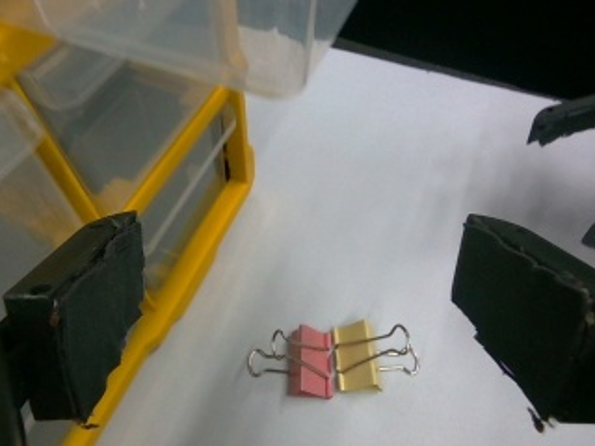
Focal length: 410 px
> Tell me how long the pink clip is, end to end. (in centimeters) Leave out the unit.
4.1
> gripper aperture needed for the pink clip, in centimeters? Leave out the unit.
2.8
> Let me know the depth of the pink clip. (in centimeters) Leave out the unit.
26.0
